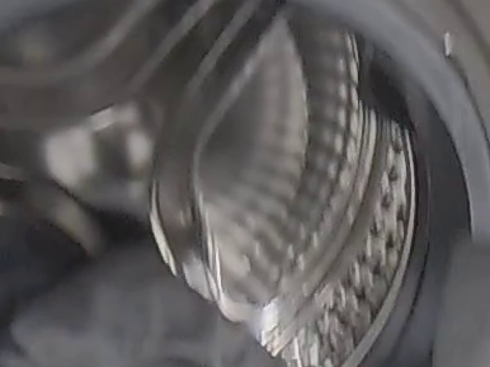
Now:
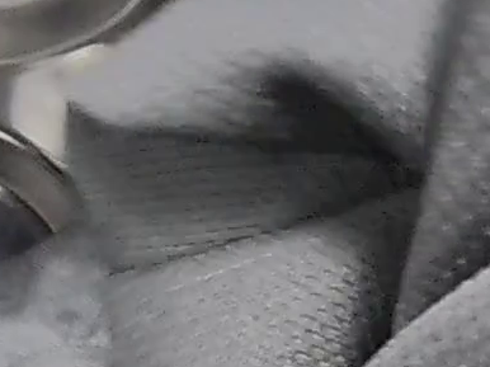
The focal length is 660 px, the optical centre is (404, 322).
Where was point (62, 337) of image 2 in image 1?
[117, 347]
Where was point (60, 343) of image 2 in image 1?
[115, 352]
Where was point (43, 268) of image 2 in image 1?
[94, 293]
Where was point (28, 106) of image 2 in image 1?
[59, 154]
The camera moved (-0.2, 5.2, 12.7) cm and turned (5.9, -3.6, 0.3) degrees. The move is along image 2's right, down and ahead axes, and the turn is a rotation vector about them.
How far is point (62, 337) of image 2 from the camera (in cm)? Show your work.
In image 1: (117, 347)
Lens distortion: too large to triangulate
Depth by eye ≈ 28.0 cm
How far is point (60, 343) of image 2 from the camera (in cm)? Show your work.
In image 1: (115, 352)
Lens distortion: too large to triangulate
Depth by eye ≈ 27.8 cm
